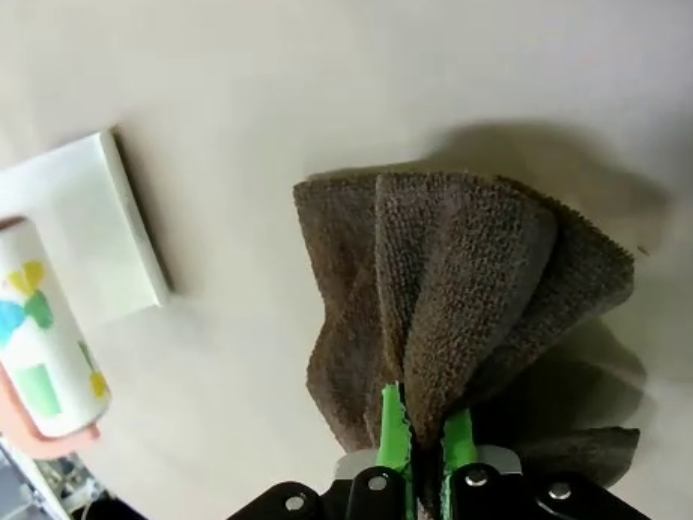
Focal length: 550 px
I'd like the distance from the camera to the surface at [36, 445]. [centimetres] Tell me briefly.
Close to 22.4 cm.
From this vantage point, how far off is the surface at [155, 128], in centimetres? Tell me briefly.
25.8 cm or so.
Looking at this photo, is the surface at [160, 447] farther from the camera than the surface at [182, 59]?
yep
